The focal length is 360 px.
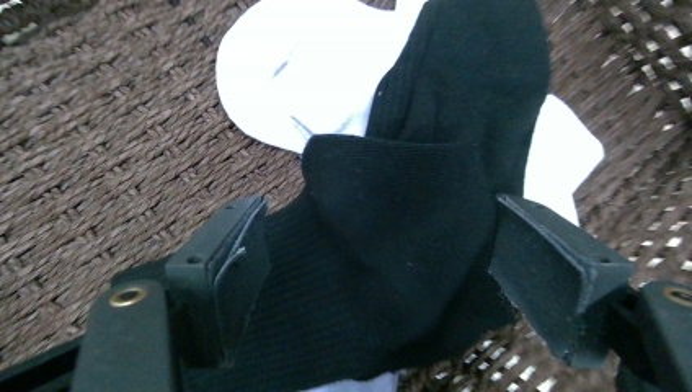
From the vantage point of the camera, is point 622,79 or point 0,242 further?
point 622,79

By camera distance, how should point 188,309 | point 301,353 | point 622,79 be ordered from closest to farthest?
point 188,309 < point 301,353 < point 622,79

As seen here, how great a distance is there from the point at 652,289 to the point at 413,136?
0.098m

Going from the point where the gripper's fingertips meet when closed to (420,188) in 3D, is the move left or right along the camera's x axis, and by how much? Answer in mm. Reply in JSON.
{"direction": "right", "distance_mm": 21}

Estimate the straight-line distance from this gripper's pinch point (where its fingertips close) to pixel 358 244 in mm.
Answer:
39

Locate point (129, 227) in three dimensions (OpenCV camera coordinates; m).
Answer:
(-0.097, 0.014, 0.158)

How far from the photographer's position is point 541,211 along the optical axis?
88 millimetres

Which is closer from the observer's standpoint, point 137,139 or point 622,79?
point 137,139

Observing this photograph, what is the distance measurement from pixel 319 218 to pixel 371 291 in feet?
0.124

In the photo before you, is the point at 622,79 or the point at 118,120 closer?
the point at 118,120

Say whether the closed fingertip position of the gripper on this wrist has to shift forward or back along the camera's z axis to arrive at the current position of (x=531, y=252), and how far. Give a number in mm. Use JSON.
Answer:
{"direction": "back", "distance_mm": 30}

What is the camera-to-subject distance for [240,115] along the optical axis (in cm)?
16.4

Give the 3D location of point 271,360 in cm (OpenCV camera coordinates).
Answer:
(-2.9, 6.4, 13.9)

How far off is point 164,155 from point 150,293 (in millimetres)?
117

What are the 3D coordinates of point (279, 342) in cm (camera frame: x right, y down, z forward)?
(-2.6, 5.8, 13.9)

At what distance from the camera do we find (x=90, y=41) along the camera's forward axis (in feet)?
0.523

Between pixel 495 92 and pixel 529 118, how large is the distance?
0.024 metres

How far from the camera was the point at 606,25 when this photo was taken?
204 millimetres

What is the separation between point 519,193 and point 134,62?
18.9 centimetres

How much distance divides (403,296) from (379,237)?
1.02 inches

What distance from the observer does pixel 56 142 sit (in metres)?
0.155

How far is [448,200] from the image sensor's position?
0.147 metres

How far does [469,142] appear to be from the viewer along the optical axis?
15.1 centimetres

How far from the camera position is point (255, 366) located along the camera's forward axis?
0.454ft

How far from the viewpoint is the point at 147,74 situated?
163mm

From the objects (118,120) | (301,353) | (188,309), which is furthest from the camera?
(118,120)

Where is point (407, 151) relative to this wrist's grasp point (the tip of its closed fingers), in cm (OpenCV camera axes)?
(1.5, -2.6, 3.2)
